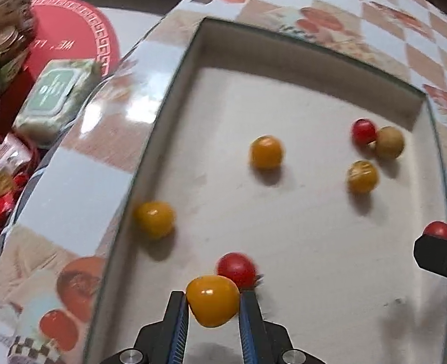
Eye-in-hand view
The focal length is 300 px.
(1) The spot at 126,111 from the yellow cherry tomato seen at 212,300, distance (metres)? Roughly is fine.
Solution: 0.16 m or so.
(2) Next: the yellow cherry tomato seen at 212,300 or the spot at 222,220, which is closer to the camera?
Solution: The yellow cherry tomato seen at 212,300, I think.
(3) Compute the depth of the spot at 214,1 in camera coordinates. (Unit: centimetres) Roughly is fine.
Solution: The camera is 29 cm from the spot at 214,1.
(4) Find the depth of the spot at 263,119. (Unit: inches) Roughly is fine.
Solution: 9 in.
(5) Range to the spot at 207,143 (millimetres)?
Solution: The spot at 207,143 sits about 202 mm away.
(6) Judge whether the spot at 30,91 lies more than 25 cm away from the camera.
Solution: Yep.
